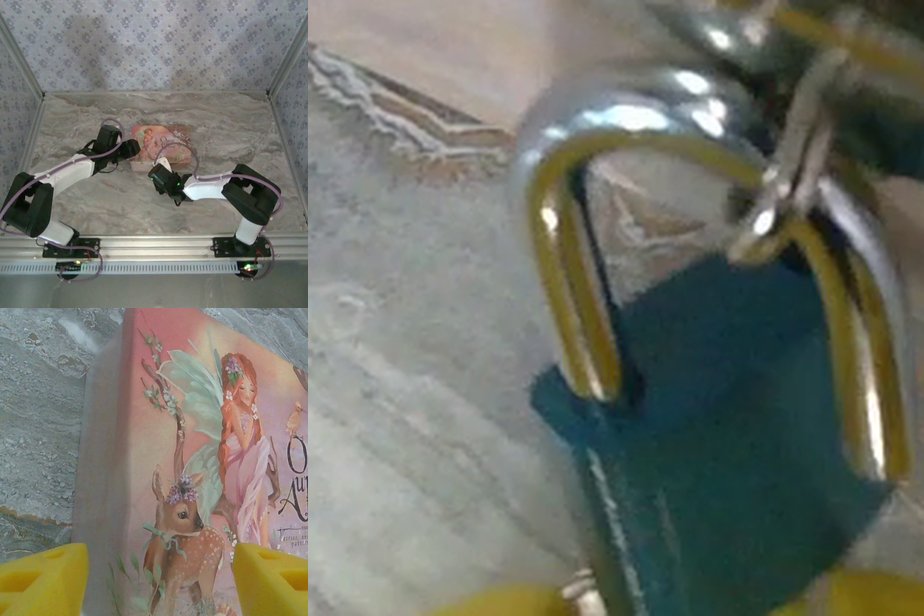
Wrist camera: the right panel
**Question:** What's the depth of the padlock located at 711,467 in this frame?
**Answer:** roughly 3.1 in

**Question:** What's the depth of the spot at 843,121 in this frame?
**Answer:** roughly 2.4 in

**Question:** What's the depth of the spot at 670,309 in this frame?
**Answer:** roughly 3.1 in

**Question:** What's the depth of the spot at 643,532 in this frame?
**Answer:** roughly 3.1 in

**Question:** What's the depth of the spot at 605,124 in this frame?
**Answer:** roughly 2.4 in

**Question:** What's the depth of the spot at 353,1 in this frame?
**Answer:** roughly 3.6 in

